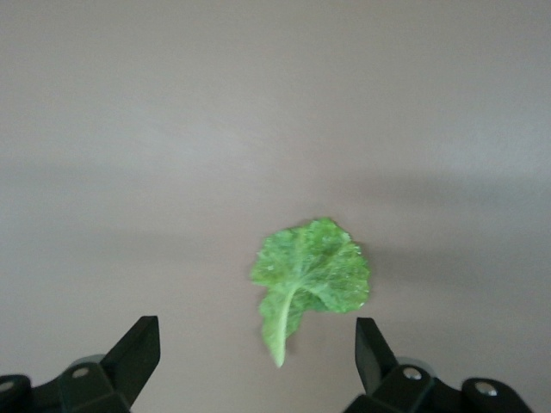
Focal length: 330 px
(1) how far apart the leaf at (312,276) and the spot at (172,143)
(in mm)
Solution: 219 mm
(2) How far off is the spot at (360,58) from whoever took this picture (mm)?
Solution: 346 mm
(3) Please estimate how far the spot at (101,89) lies from the spot at (360,58). (in mm)
Solution: 292 mm
(4) Distance of the leaf at (312,276) from the lens (mm)?
Solution: 371 mm
